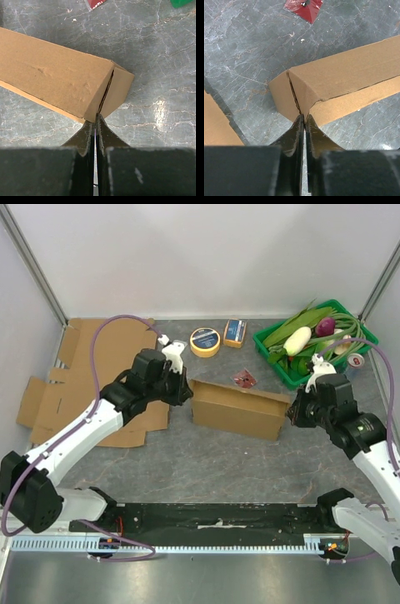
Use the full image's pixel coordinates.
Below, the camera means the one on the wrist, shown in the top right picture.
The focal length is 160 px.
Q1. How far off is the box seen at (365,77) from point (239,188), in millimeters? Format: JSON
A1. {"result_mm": 154}

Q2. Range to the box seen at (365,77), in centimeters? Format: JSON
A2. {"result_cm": 15.8}

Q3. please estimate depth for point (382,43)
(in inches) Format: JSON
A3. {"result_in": 8.3}

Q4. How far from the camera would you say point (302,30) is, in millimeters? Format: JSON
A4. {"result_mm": 343}

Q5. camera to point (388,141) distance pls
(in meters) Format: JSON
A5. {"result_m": 0.392}

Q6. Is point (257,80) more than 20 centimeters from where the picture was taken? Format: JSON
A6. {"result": true}

